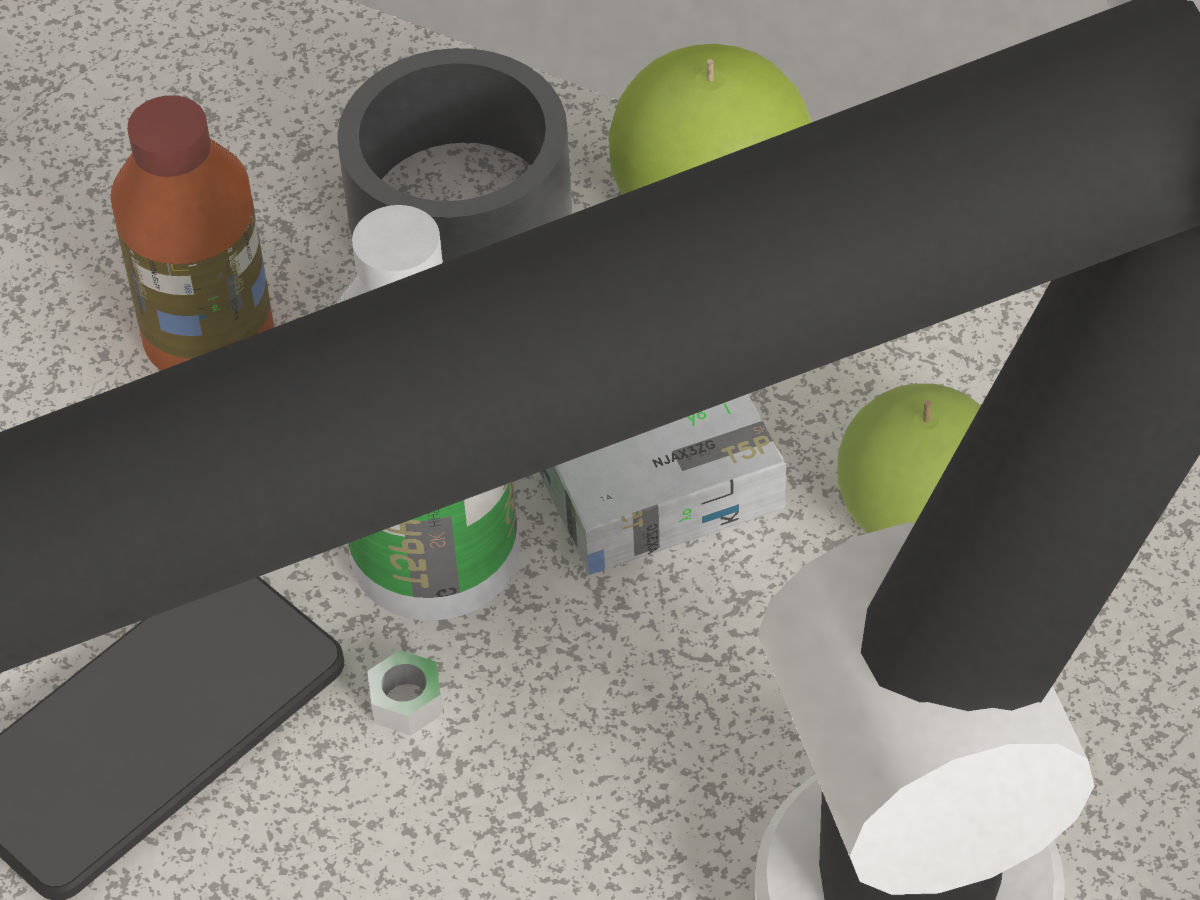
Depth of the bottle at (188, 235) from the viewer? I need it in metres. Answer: around 1.3 meters
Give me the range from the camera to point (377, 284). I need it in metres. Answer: around 1.1 meters
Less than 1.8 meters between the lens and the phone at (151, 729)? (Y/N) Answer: Y
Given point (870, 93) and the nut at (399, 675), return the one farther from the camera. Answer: point (870, 93)
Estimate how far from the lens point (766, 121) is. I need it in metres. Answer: around 1.3 meters
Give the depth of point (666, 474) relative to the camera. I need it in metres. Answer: around 1.3 meters
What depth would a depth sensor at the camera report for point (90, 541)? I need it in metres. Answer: around 0.9 meters
